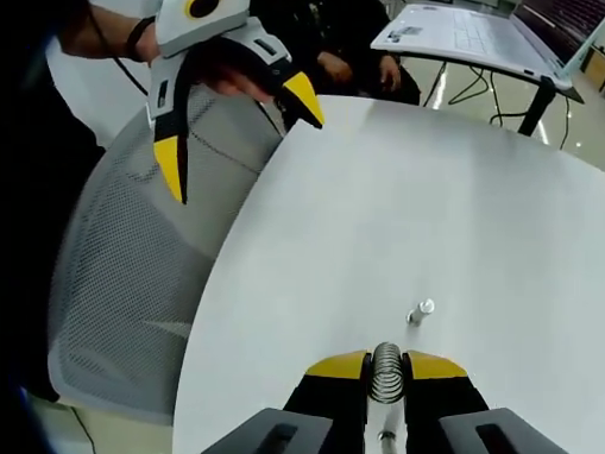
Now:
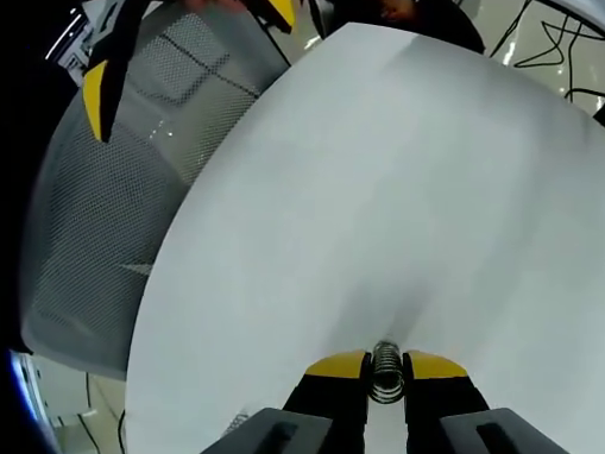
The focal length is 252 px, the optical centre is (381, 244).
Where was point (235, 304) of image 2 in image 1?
[291, 315]
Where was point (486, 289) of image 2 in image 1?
[465, 263]
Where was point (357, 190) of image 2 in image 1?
[364, 219]
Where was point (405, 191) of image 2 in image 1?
[396, 214]
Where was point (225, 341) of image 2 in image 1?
[286, 347]
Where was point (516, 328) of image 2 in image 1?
[494, 283]
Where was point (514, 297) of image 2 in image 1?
[486, 264]
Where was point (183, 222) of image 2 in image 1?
[225, 265]
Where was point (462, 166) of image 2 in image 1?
[429, 191]
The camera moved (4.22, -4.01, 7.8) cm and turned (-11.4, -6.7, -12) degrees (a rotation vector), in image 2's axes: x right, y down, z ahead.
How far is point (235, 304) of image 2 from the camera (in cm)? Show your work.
Same point in image 1: (291, 315)
Lens distortion: too large to triangulate
Depth: about 16.3 cm
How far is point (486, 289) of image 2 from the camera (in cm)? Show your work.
Same point in image 1: (465, 263)
Lens distortion: too large to triangulate
Depth: about 16.4 cm
